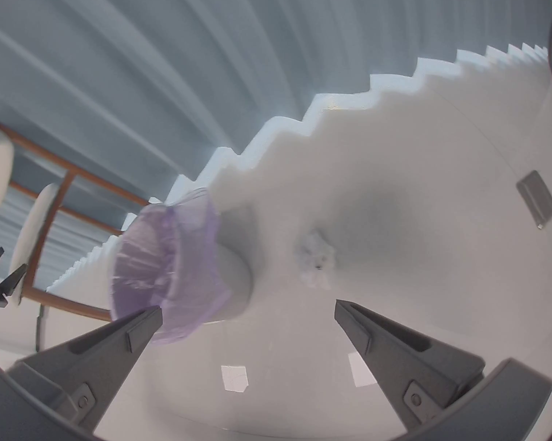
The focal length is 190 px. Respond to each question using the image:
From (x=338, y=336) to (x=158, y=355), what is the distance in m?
0.552

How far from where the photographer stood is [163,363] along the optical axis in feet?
1.425

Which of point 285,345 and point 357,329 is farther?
point 285,345

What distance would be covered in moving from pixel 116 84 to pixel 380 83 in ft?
2.609

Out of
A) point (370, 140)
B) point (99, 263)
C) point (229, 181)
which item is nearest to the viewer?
point (370, 140)

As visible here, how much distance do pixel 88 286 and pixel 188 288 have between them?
1231mm

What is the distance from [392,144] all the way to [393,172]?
0.087 meters

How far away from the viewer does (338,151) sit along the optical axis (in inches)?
19.03

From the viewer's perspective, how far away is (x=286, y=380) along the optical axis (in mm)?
318

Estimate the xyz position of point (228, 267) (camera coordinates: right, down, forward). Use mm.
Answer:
(-97, 99, 376)

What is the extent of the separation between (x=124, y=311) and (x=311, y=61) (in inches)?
30.17

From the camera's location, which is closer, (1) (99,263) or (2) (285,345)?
(2) (285,345)

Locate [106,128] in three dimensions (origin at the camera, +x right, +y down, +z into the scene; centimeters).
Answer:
(-52.2, -29.2, 40.4)

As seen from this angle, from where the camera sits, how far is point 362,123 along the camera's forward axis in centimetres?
48.3

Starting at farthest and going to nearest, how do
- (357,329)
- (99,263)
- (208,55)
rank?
(99,263)
(208,55)
(357,329)

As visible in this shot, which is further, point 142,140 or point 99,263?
point 99,263

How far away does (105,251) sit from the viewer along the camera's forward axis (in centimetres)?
81.0

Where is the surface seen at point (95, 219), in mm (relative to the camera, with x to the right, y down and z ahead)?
(-847, -2, 643)

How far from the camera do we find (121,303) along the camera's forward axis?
272 mm

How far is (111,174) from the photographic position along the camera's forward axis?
0.490 meters

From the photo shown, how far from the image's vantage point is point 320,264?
32.7cm

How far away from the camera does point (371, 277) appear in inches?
13.54

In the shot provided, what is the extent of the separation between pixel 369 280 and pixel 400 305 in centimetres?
7.6
